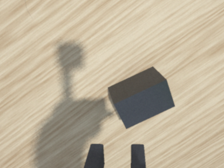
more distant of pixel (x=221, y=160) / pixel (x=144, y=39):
pixel (x=221, y=160)
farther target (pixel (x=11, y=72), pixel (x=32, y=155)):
pixel (x=32, y=155)
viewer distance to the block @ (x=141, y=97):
32.4 centimeters
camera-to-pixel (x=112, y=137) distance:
42.3 centimeters
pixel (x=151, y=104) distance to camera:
33.2 centimeters
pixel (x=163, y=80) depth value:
32.0 centimeters
